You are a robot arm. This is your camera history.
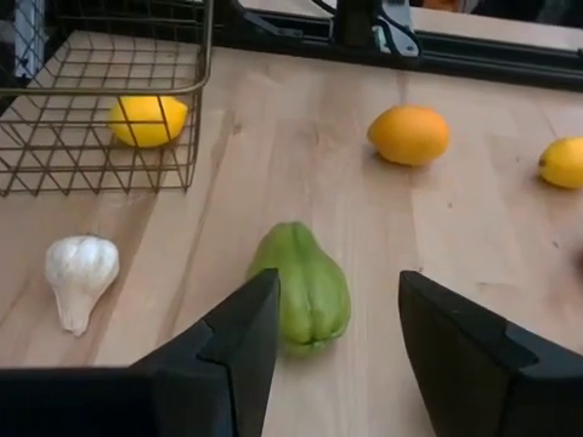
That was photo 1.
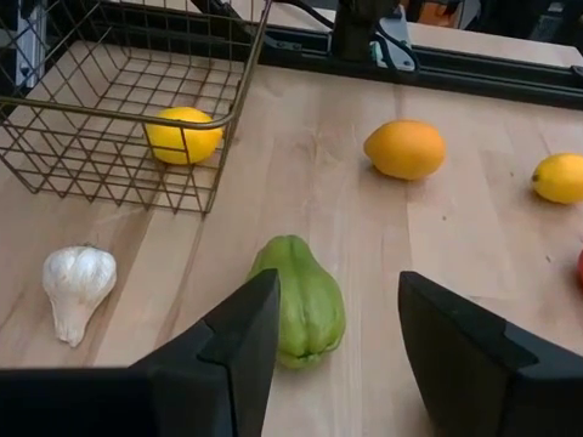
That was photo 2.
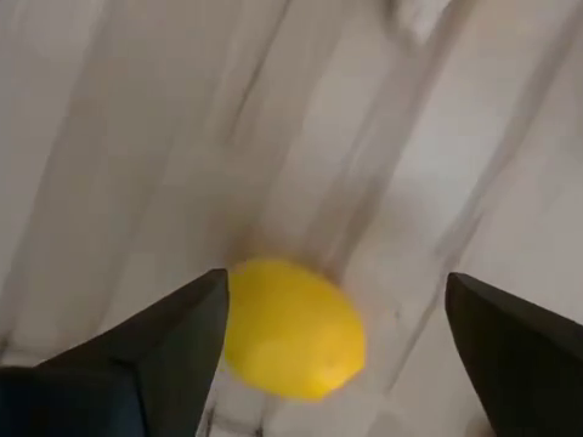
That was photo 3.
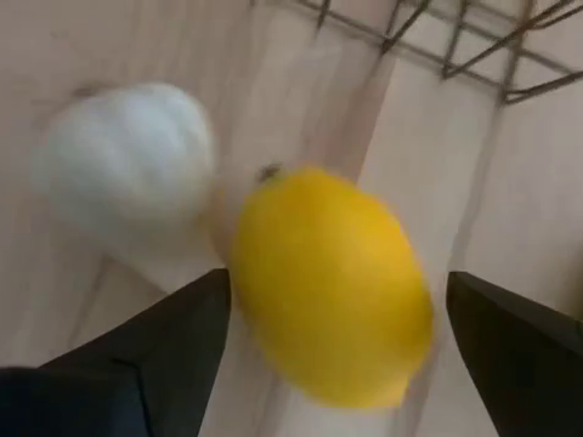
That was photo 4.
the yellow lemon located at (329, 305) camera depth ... 9.3 centimeters
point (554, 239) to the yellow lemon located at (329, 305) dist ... 10.1 centimeters
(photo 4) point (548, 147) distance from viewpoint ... 14.4 centimeters
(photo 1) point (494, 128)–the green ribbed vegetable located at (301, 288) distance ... 34.9 centimeters
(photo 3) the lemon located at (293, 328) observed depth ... 13.9 centimeters
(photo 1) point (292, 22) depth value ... 53.7 centimeters
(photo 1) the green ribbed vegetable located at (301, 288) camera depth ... 25.0 centimeters
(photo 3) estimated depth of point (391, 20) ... 16.2 centimeters
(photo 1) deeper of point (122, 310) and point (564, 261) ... Point (564, 261)
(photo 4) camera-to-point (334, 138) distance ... 13.5 centimeters
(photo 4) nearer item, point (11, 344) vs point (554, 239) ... Point (11, 344)
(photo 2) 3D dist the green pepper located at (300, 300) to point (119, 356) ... 13.6 centimeters
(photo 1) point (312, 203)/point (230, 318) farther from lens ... Point (312, 203)
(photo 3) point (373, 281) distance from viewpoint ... 18.0 centimeters
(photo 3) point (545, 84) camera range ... 16.6 centimeters
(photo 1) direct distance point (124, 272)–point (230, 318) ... 26.6 centimeters
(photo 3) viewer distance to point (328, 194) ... 17.3 centimeters
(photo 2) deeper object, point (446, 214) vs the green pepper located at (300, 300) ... Point (446, 214)
